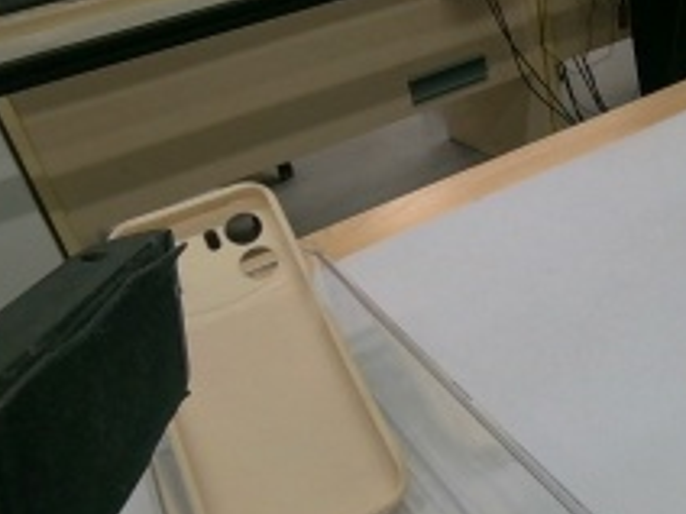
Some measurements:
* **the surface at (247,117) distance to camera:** 151.2 cm
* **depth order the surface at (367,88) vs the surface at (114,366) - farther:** the surface at (367,88)
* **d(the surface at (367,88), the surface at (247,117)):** 27.9 cm
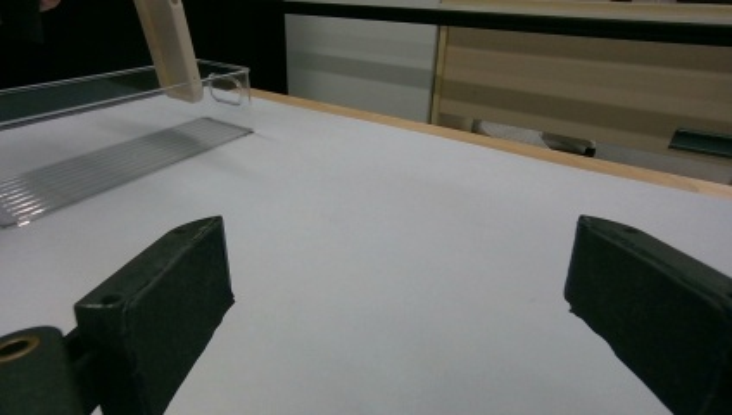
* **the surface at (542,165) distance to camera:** 38.5 cm
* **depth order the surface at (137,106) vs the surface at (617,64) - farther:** the surface at (617,64)
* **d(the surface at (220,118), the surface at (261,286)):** 26.6 cm
